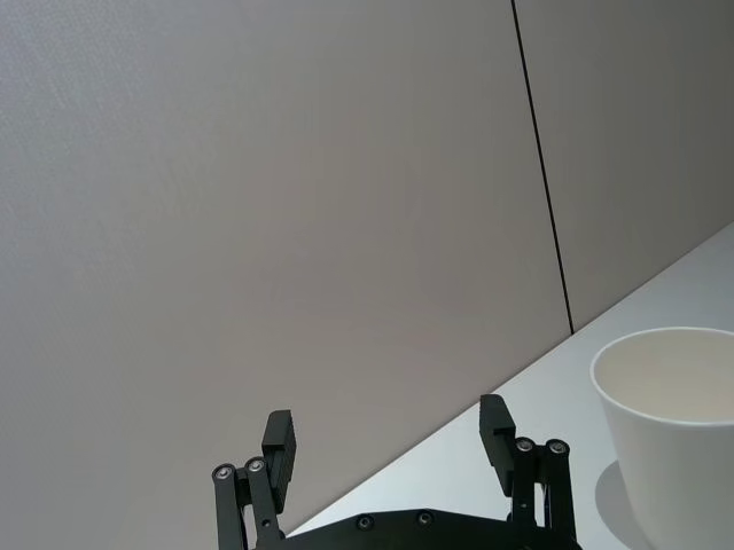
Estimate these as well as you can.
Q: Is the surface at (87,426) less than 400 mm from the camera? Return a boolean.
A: True
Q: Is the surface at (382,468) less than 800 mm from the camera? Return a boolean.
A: True
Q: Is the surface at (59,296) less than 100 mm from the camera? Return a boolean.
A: False
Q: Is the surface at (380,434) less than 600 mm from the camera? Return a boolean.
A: True
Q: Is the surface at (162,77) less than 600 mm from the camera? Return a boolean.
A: True
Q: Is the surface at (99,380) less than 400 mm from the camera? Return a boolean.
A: True
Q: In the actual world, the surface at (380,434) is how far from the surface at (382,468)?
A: A straight line from the surface at (380,434) to the surface at (382,468) would be 32 mm long.
